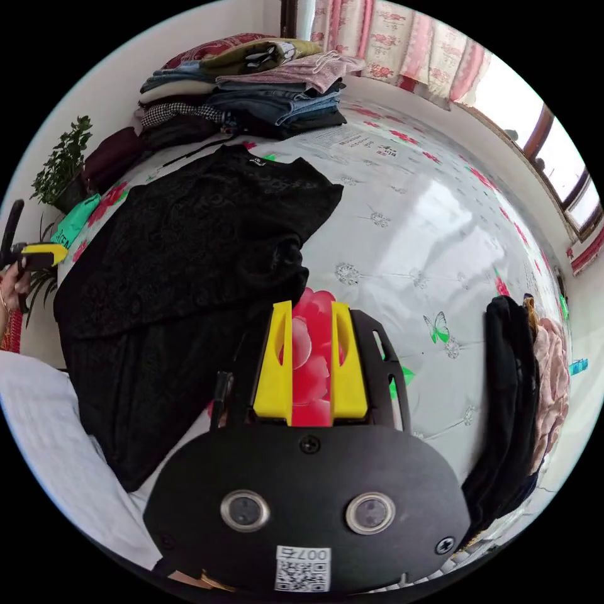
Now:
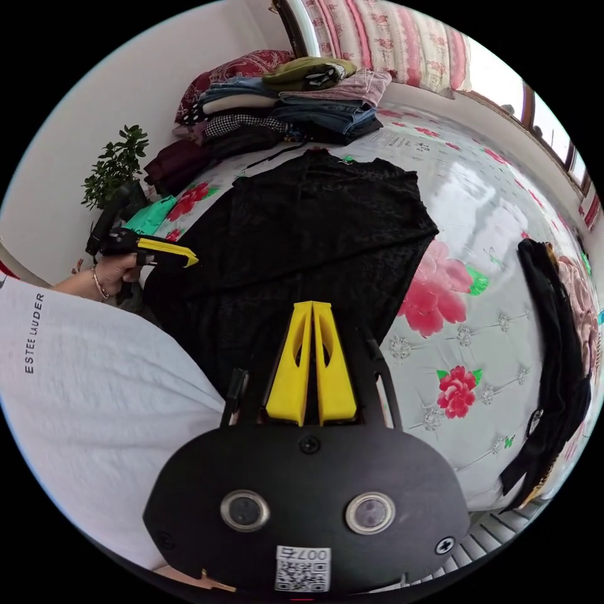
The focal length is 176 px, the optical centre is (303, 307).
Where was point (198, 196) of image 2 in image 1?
[114, 198]
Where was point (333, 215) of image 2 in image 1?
[189, 249]
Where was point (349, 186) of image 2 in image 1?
[236, 199]
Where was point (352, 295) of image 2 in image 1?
[167, 380]
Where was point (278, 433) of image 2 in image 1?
on the gripper
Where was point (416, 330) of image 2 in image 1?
hidden
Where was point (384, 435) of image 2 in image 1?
on the gripper
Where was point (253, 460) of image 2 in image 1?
on the gripper
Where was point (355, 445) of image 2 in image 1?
on the gripper
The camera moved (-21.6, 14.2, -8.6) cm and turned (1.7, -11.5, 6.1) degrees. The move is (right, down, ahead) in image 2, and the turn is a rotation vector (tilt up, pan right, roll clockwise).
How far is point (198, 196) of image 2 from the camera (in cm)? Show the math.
Same point in image 1: (114, 198)
Lens distortion: too large to triangulate
Depth by eye ≈ 55.2 cm
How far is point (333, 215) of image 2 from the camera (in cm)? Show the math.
Same point in image 1: (189, 249)
Lens distortion: too large to triangulate
Depth by eye ≈ 37.2 cm
